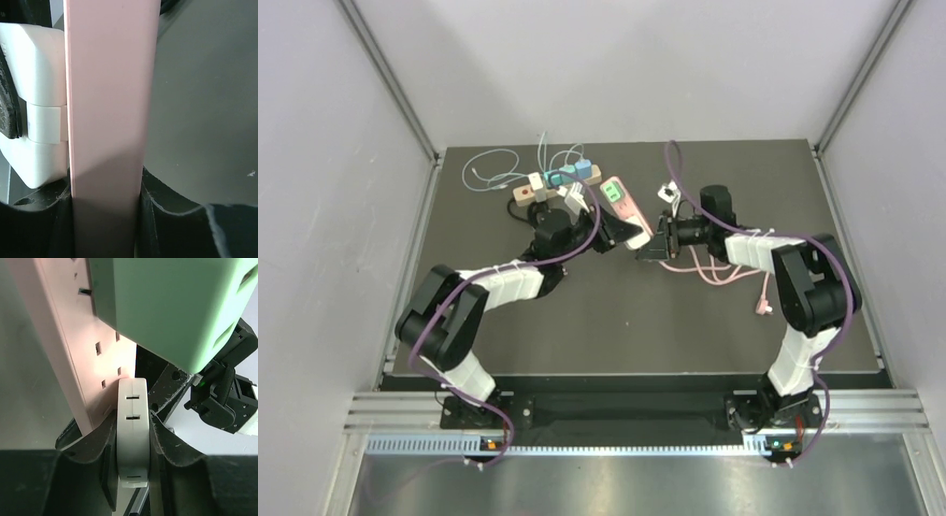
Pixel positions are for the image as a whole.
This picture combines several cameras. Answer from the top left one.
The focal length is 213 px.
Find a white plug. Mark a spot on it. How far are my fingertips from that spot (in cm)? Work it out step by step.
Where the fingertips would meet: at (107, 160), depth ≈ 14.9 cm
White plug: at (38, 109), depth ≈ 7.4 cm
Ahead = object depth - fingertip depth = 7.4 - 14.9 = -7.5 cm
Right of the fingertips ≈ -2.2 cm
Down from the fingertips ≈ -2.8 cm
Total distance = √(ahead² + right² + down²) = √((-7.5)² + (-2.2)² + (-2.8)²) = 8.3 cm
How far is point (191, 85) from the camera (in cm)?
24.7
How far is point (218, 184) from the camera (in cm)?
19.8
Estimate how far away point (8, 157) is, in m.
0.10
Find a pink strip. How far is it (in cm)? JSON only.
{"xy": [107, 109], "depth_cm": 6.9}
